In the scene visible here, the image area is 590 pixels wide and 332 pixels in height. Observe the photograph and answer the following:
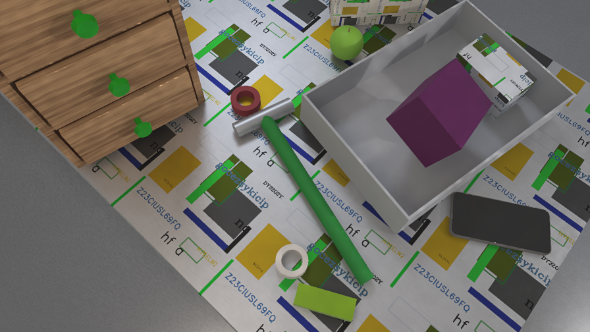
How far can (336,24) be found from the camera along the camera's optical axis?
863 mm

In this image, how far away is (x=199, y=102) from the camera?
30.45 inches

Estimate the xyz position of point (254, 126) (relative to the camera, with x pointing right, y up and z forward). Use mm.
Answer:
(-69, 68, 740)

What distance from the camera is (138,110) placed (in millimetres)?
673

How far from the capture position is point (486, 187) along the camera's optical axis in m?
0.73

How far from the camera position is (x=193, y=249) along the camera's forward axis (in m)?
0.67

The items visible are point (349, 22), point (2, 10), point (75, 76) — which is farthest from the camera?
point (349, 22)

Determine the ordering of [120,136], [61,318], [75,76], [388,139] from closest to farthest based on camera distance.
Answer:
[75,76] → [120,136] → [388,139] → [61,318]

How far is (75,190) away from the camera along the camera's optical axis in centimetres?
144.0

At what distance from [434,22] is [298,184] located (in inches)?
15.54

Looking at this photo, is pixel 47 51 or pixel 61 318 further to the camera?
pixel 61 318

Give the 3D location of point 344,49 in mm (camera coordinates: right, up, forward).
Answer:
(89, 212, 788)

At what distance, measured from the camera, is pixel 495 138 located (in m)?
0.77

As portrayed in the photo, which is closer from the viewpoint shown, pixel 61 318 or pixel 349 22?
pixel 349 22

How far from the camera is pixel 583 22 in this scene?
184.1cm

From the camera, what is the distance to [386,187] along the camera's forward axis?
2.363 feet

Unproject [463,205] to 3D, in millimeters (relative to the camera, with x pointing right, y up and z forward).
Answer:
(274, -64, 706)

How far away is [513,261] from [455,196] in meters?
0.13

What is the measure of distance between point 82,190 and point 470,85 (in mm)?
1259

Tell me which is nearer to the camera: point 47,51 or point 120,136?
point 47,51

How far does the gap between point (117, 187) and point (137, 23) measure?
0.28 meters

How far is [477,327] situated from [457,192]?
20.8 cm

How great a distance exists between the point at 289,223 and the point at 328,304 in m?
0.14
